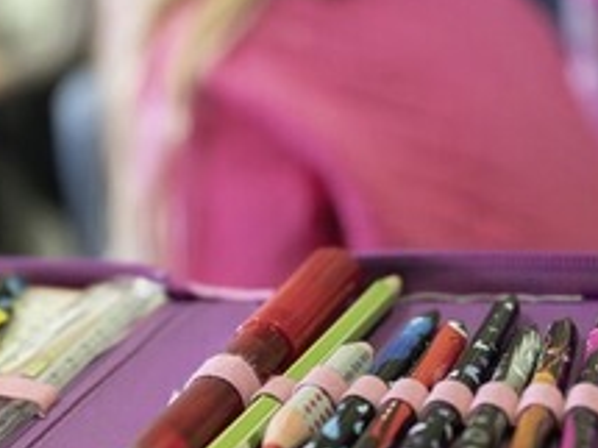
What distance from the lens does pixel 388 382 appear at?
0.52m

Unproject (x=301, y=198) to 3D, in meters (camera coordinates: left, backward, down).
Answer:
(0.00, -1.07, -0.02)

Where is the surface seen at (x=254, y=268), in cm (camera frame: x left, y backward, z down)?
(3, -106, 3)

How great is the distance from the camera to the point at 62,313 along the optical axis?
24.8 inches

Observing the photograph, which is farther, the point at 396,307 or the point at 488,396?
the point at 396,307

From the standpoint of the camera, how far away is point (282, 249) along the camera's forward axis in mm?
1075

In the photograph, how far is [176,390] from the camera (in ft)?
1.79

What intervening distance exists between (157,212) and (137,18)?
6.2 inches

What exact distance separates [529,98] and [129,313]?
1.98 ft

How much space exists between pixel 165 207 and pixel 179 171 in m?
0.04

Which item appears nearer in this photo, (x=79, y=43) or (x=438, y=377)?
(x=438, y=377)

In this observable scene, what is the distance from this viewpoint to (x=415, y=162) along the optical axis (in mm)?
1084

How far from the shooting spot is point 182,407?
1.61 ft

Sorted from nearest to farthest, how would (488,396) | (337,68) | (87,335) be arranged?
(488,396), (87,335), (337,68)

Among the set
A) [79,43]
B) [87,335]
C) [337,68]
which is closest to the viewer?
[87,335]

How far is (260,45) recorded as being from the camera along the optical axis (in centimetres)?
108

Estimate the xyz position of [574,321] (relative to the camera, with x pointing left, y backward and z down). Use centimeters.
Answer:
(-10, -57, 4)

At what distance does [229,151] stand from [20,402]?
0.55 meters

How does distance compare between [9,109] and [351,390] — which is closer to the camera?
[351,390]

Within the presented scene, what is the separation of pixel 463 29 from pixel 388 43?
0.26ft

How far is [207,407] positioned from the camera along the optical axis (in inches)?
19.4

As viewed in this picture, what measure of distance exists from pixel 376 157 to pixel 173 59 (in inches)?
6.4

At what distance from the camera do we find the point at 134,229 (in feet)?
3.80
